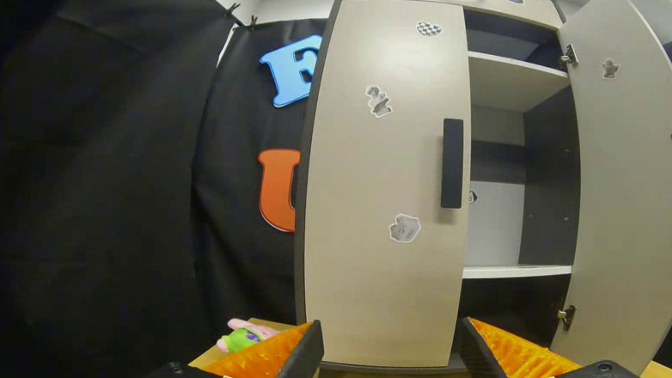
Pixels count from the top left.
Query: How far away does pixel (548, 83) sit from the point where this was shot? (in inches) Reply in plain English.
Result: Pixel (548, 83) is at a depth of 15.8 in.
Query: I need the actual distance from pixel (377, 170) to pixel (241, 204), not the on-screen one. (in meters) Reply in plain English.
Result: Measured in 3D, the distance from pixel (377, 170) to pixel (241, 204) is 0.585 m.
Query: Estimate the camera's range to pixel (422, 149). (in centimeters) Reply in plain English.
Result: Pixel (422, 149) has a depth from the camera of 38.0 cm.
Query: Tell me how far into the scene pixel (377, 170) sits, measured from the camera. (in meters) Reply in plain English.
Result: In this image, the depth of pixel (377, 170) is roughly 0.391 m.
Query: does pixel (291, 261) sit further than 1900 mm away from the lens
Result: No.
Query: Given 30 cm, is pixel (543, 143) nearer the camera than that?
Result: No.
